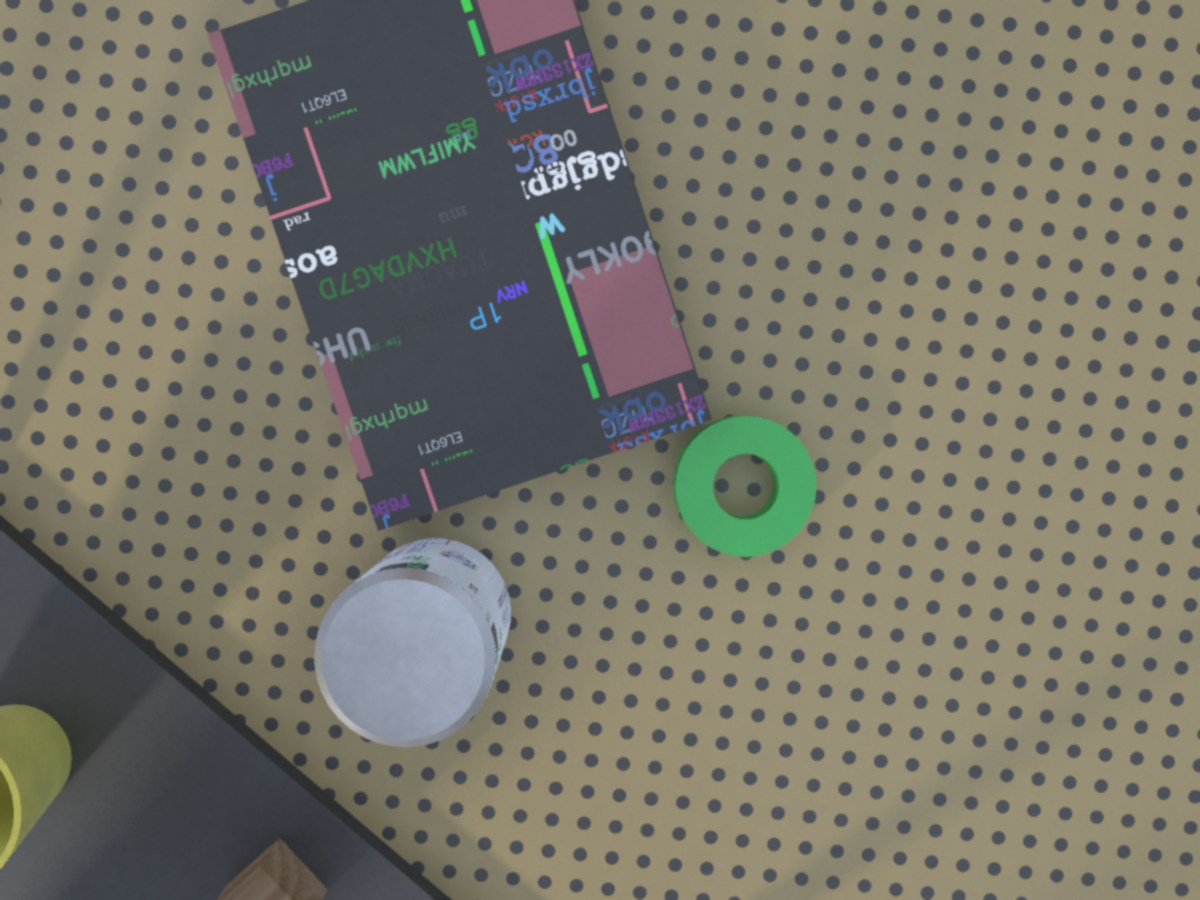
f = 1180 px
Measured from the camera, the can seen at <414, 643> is 479 mm away.
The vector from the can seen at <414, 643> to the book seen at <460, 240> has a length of 189 mm.
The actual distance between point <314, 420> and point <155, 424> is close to 78 mm.
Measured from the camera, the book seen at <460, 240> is 548 mm away.
